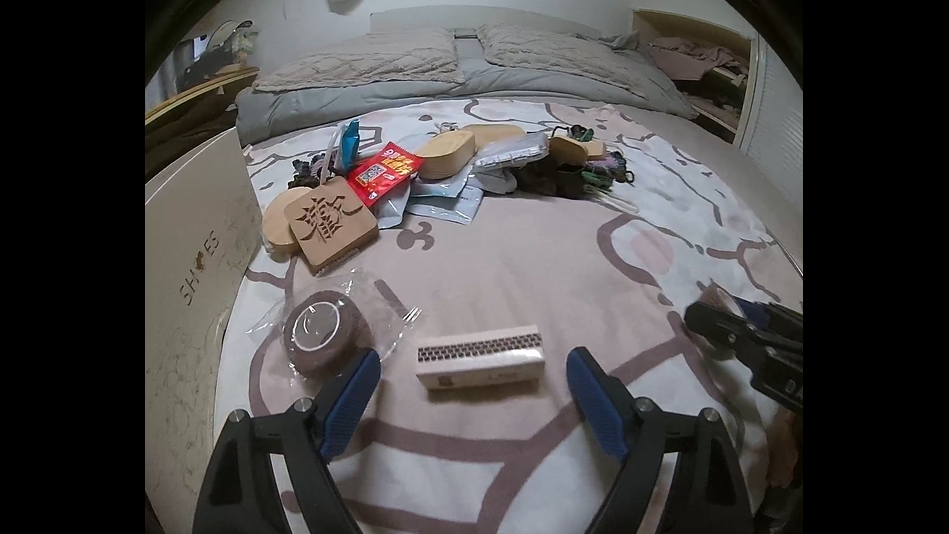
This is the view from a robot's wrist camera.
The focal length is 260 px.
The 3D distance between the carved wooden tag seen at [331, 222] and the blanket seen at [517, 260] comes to 0.147 meters.
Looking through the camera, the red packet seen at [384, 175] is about 0.212 meters away.
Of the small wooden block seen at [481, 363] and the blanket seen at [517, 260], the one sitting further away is the blanket.
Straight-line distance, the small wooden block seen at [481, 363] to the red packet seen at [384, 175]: 0.182 meters.
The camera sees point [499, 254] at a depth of 0.178 meters.
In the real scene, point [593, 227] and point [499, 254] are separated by 0.086 meters, point to point.
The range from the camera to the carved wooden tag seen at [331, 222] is 0.188 meters.
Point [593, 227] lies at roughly 0.199 meters from the camera.
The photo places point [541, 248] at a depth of 0.180 meters.
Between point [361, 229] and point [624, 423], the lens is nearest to point [624, 423].
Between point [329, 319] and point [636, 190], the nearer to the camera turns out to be point [329, 319].
